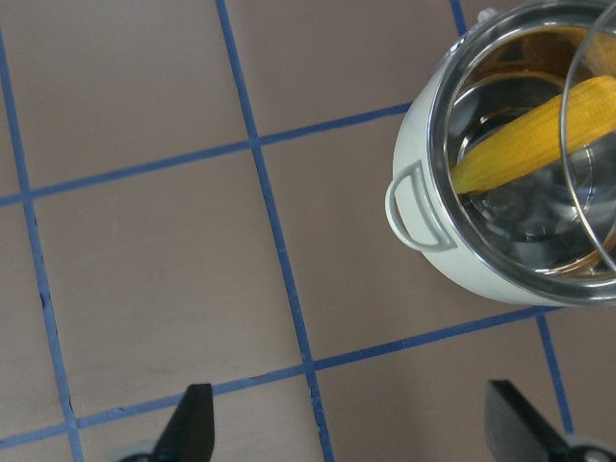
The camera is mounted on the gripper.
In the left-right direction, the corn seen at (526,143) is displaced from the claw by 16.7 centimeters right.
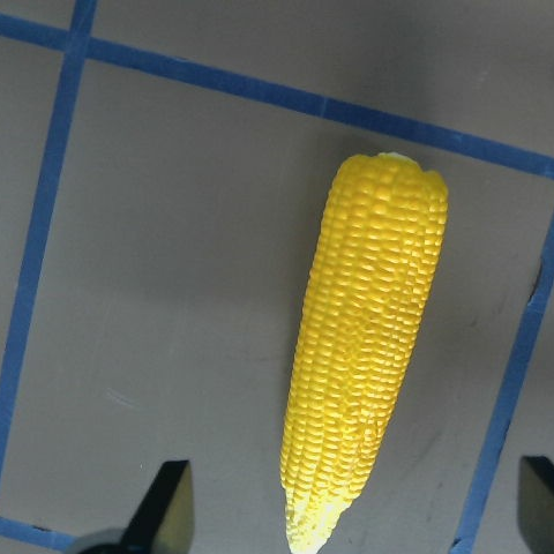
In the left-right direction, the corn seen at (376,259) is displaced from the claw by 1.4 centimeters right.
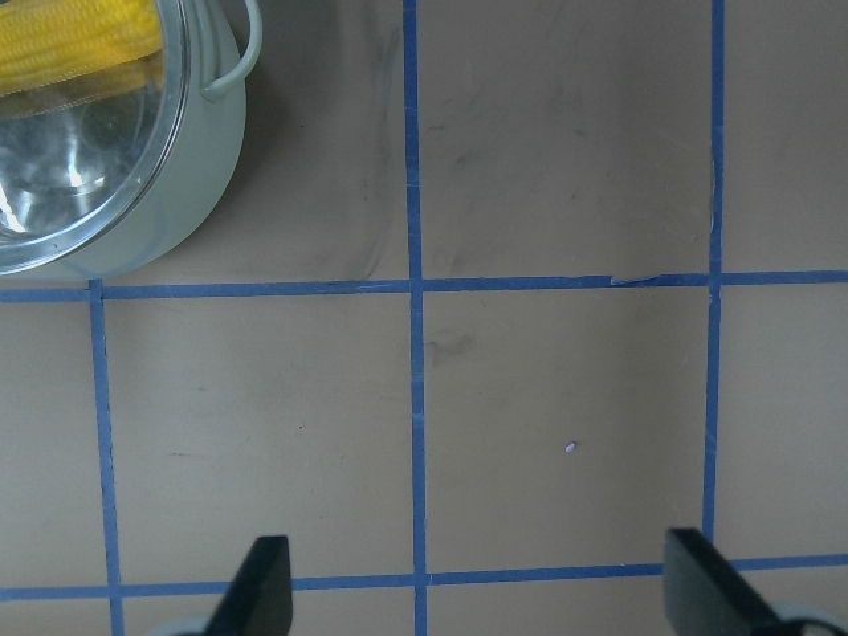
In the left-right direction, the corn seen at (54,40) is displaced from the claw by 23.2 centimeters left.
